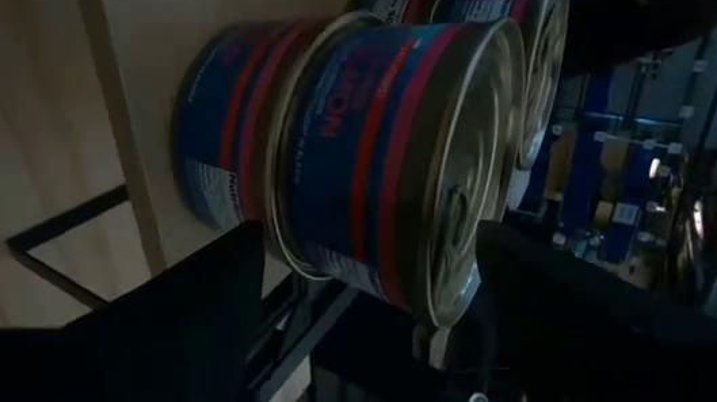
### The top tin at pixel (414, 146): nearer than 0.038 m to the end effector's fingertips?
yes

